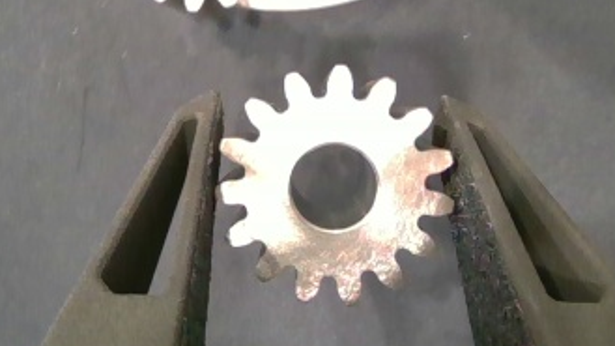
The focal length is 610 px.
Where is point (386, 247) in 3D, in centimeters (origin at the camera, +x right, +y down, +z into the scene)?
(1.4, 1.3, 10.9)

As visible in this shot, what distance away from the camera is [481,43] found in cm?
17.5

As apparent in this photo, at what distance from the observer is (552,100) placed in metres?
0.178

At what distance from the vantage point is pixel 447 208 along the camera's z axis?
0.357 feet

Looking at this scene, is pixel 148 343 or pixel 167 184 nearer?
pixel 148 343

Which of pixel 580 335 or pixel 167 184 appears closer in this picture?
pixel 580 335

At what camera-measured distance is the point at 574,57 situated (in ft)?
0.576

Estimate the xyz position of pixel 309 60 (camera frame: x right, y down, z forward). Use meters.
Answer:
(0.000, -0.033, 0.175)

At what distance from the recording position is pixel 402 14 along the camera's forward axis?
17.3cm

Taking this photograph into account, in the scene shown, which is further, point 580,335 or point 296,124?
point 296,124

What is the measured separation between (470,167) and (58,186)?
0.129 m

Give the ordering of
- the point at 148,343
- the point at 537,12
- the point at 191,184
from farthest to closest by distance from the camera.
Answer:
the point at 537,12, the point at 191,184, the point at 148,343

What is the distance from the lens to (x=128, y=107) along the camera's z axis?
177mm

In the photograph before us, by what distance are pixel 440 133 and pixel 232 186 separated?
0.041 meters

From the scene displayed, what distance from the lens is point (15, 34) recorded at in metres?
0.173

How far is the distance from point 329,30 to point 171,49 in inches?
1.83

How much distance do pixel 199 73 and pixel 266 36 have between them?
22mm

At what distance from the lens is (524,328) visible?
7.8cm

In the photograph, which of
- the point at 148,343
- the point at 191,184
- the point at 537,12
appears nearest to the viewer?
the point at 148,343

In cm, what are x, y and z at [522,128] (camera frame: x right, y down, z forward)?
(6.2, -1.3, 17.9)

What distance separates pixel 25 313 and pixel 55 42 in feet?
0.276

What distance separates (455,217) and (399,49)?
7.8cm

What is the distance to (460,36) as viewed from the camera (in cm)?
17.4
